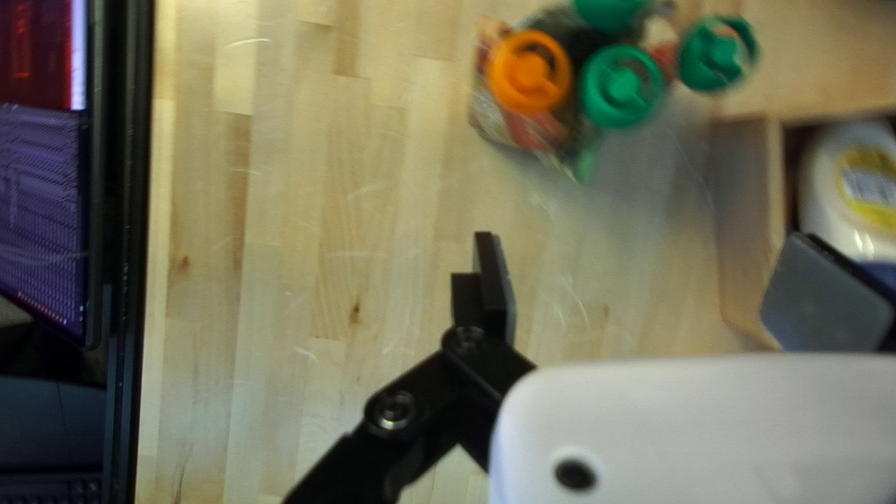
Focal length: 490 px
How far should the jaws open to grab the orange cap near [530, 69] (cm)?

3.4 cm.

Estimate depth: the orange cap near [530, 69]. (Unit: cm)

19.9 cm.

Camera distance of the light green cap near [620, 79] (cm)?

20.0 cm.

